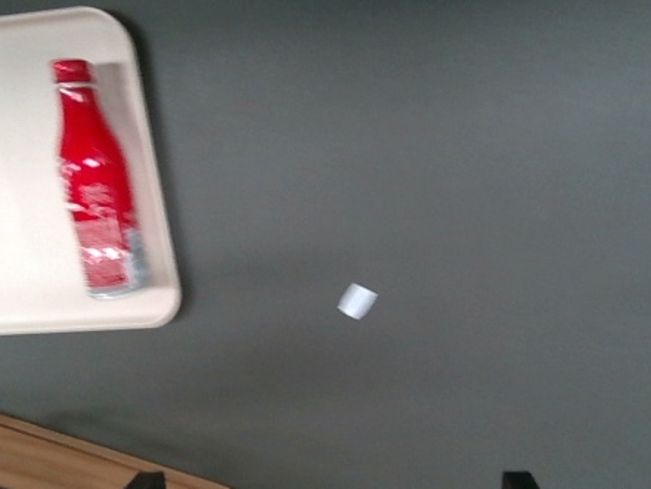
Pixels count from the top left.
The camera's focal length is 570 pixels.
Q: Does the bottle measure under 2.3 cm across?
A) No
B) Yes
A: A
Q: Holding the camera still, in which sideways direction must the bottle be moved to be centred in the image?
A) right
B) left
A: A
